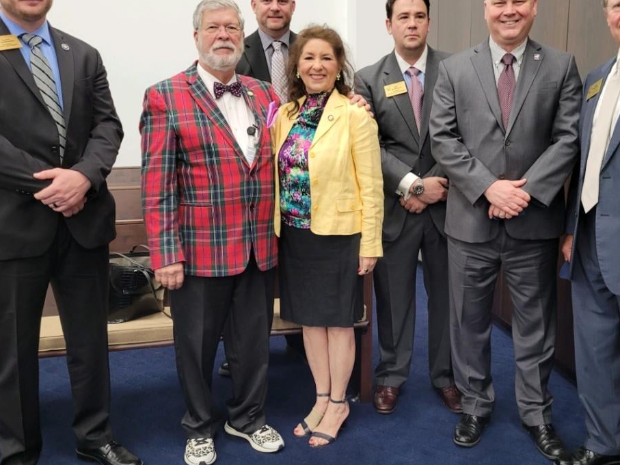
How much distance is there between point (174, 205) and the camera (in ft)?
6.91

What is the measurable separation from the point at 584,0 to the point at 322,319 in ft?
6.27

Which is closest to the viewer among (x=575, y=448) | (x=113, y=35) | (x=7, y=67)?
(x=7, y=67)

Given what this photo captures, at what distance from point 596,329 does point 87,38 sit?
3937mm

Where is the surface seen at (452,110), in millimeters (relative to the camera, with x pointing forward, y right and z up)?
(2284, 545, 465)

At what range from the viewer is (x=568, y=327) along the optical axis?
9.75 ft

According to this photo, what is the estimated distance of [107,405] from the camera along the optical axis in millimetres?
2355

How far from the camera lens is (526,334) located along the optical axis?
92.3 inches

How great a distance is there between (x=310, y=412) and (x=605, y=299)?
1298 millimetres

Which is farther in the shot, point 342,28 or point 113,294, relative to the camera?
point 342,28

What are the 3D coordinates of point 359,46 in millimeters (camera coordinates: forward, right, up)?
(4641, 386, 1437)

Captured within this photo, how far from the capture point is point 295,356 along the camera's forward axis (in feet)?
10.9

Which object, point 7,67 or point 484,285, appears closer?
point 7,67

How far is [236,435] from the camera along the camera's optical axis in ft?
8.19

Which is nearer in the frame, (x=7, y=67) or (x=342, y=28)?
(x=7, y=67)

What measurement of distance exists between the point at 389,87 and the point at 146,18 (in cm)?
270

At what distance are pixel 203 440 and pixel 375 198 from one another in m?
1.13

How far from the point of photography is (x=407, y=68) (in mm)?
2570

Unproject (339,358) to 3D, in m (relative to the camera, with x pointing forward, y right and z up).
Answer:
(2.44, 0.12, -0.50)

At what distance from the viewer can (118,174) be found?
377 centimetres

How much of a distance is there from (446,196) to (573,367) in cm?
116

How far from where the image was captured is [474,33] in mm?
3817

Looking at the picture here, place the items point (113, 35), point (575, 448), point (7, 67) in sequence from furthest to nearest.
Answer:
point (113, 35) > point (575, 448) > point (7, 67)
